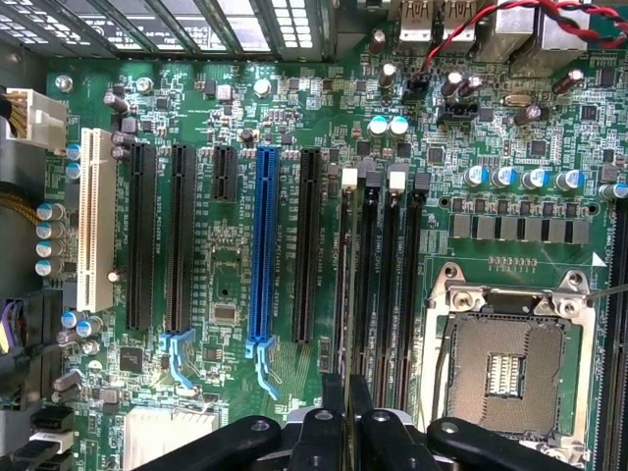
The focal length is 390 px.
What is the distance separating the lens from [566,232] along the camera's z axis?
17.1cm

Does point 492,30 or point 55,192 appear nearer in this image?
point 492,30

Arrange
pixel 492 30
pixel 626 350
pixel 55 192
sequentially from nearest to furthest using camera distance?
pixel 492 30, pixel 626 350, pixel 55 192

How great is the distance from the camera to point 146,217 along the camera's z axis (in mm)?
187

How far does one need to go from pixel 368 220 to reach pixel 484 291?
0.063 meters

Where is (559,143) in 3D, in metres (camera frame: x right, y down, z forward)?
(0.113, -0.044, 0.175)

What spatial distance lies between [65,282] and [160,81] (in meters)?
0.111

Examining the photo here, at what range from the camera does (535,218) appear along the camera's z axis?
0.173 m

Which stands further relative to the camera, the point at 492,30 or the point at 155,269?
the point at 155,269

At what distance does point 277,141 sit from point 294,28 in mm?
50

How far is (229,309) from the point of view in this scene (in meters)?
0.191

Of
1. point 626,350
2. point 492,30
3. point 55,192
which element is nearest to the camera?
point 492,30

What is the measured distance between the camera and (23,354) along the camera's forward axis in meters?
0.150

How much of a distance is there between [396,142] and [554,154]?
2.84 inches

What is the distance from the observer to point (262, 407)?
0.627ft

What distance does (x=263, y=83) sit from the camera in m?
0.184

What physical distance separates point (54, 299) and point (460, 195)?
204mm

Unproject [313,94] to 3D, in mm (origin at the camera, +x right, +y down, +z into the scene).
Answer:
(0, -69, 183)

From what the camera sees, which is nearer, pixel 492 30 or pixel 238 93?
pixel 492 30

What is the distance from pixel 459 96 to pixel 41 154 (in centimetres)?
20.8

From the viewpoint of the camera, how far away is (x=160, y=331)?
19.3 cm

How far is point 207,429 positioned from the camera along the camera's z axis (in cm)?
18.7

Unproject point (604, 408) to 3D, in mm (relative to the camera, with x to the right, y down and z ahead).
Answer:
(136, 78, 178)
